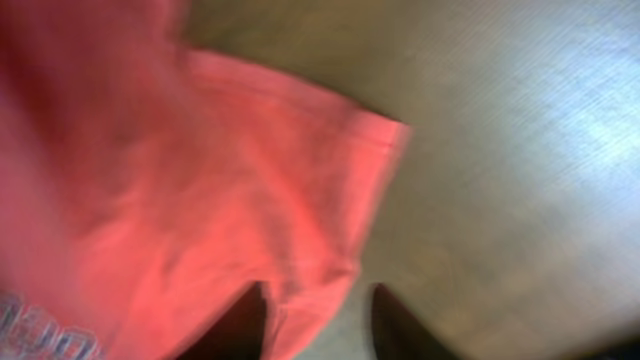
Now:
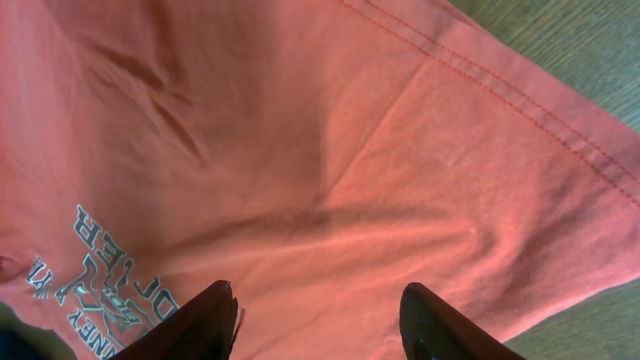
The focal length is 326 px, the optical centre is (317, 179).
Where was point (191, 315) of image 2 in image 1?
on the gripper
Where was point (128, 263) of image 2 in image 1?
out of view
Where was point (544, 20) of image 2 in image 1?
out of view
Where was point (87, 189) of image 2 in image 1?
out of view
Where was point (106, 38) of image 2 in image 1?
out of view
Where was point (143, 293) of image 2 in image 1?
out of view
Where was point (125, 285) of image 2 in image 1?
out of view
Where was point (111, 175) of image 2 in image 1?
out of view
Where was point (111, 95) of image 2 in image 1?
out of view
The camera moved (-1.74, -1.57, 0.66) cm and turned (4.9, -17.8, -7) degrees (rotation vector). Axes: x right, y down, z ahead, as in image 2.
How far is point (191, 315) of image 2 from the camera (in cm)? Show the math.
In image 1: it moves with the camera, so can't triangulate
Estimated depth ~ 6.9 cm
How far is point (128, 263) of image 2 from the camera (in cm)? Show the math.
In image 1: out of view, so can't triangulate
Estimated depth ~ 30.2 cm
